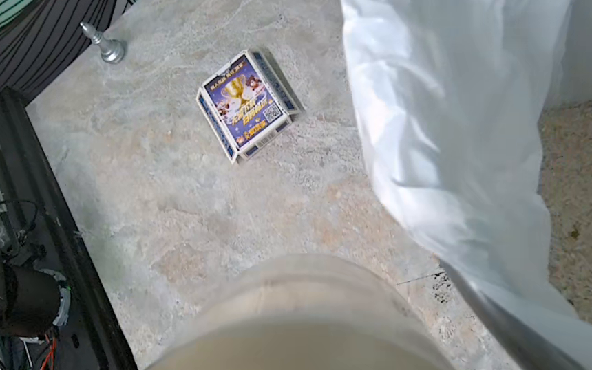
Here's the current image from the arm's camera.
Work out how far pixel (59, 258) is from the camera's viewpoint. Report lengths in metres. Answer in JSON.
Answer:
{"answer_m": 0.498}
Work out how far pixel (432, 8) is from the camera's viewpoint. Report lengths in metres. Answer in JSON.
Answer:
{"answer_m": 0.132}
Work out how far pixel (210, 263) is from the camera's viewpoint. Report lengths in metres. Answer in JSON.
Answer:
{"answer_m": 0.446}
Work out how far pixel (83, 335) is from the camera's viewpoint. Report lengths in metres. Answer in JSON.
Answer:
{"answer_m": 0.449}
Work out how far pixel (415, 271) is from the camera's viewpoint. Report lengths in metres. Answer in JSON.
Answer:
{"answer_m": 0.377}
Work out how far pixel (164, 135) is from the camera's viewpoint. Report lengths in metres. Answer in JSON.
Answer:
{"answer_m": 0.528}
